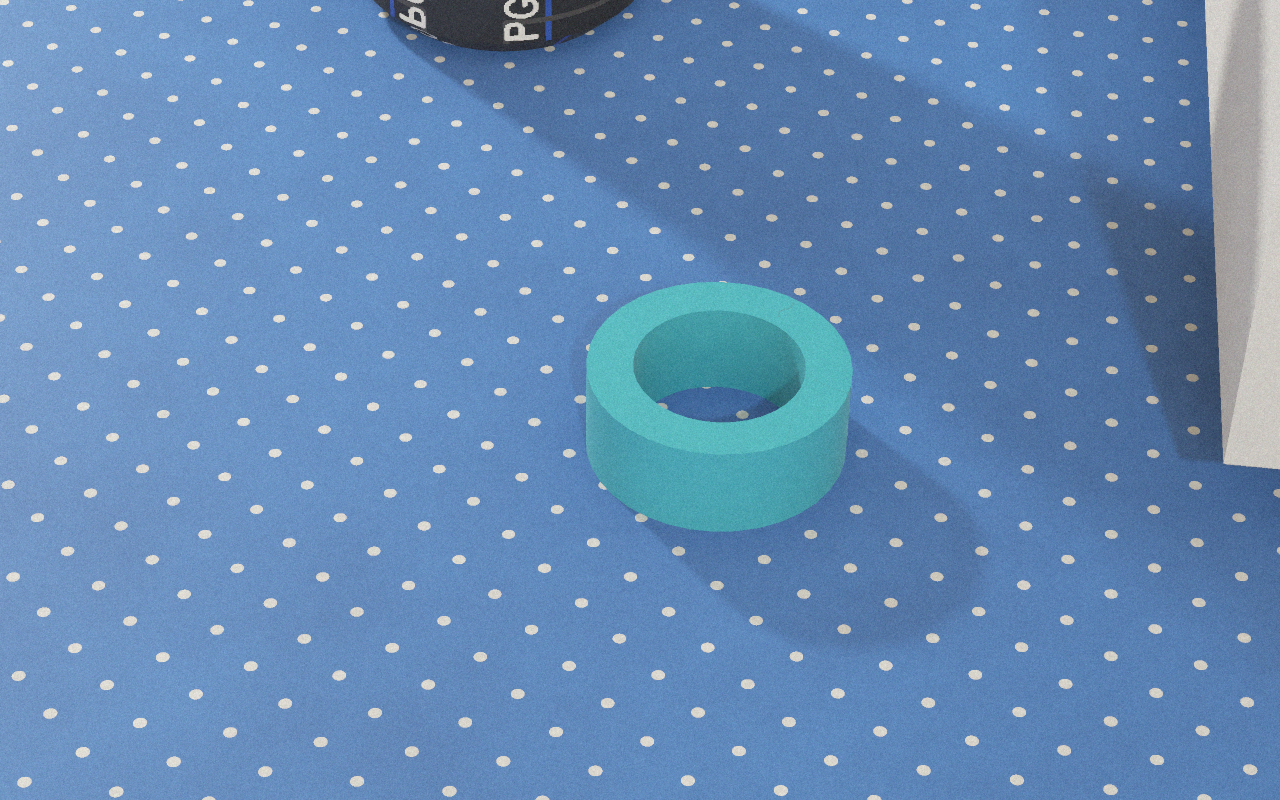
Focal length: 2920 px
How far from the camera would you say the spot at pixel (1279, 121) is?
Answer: 48.7 cm
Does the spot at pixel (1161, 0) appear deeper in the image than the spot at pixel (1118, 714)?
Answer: Yep
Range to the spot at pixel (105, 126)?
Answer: 62.4 cm
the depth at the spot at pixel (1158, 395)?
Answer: 56.3 cm
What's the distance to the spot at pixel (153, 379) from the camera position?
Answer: 56.2 cm
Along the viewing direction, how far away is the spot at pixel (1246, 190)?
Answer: 52.4 cm
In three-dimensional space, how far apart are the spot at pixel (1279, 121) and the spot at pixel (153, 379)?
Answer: 21.8 cm
